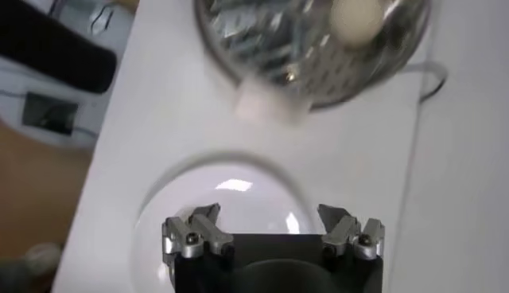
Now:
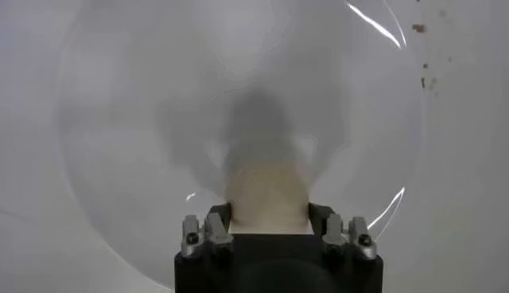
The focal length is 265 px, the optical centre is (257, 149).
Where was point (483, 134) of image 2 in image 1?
out of view
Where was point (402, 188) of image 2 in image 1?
out of view
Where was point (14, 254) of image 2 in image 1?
[85, 280]
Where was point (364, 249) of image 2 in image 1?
on the gripper
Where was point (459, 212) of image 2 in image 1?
out of view
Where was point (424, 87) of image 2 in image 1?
hidden
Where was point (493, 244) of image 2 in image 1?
out of view
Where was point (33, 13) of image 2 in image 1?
[143, 169]
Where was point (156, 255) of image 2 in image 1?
out of view
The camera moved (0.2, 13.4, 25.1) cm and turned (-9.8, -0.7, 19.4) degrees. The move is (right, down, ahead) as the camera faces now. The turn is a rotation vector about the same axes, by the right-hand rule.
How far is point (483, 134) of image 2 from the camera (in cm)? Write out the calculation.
In image 1: out of view, so can't triangulate
Depth by eye ≈ 29.4 cm
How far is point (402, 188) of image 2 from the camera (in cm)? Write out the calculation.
In image 1: out of view, so can't triangulate
Depth by eye ≈ 27.1 cm
